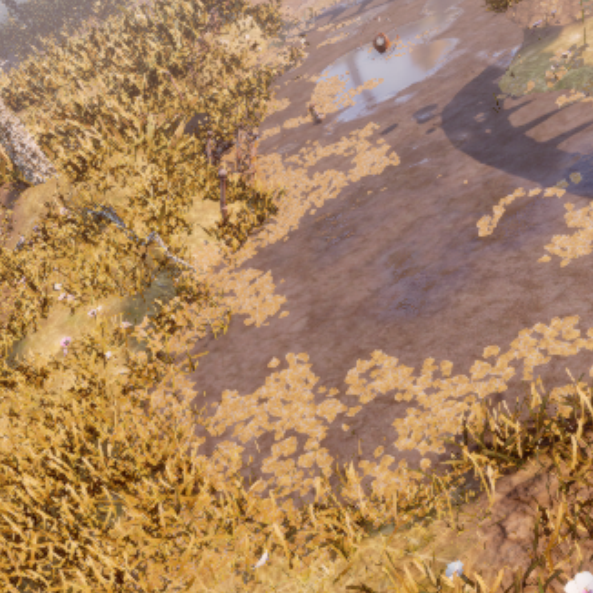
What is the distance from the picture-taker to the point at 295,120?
1553 cm

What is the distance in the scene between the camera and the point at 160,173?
13.5 meters

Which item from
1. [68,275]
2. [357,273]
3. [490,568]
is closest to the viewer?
[490,568]

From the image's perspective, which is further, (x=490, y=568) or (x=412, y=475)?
(x=412, y=475)

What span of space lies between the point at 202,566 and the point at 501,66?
1137 centimetres

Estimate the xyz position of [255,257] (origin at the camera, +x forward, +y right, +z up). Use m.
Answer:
(10.51, -0.67, 0.60)

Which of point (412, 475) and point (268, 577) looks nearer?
point (268, 577)

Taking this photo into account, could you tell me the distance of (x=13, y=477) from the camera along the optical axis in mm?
7337

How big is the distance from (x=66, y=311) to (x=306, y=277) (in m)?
4.51

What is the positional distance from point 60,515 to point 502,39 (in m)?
13.0

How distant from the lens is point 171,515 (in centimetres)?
605

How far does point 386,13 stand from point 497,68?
29.0ft

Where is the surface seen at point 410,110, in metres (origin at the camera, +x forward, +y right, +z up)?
(12.76, 2.44, 3.79)

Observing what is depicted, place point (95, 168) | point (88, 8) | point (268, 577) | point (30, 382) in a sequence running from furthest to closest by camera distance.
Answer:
point (88, 8)
point (95, 168)
point (30, 382)
point (268, 577)

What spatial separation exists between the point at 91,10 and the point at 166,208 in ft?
155

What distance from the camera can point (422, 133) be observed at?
11.5 metres

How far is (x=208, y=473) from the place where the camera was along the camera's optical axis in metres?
6.60

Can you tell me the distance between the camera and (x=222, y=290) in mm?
9388

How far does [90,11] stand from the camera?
52.1 meters

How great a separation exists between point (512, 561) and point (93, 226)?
37.9 feet

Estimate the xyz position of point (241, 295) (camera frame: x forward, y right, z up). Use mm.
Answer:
(9628, -856, -52)

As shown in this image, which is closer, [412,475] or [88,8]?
[412,475]

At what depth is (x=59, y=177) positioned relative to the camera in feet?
47.1
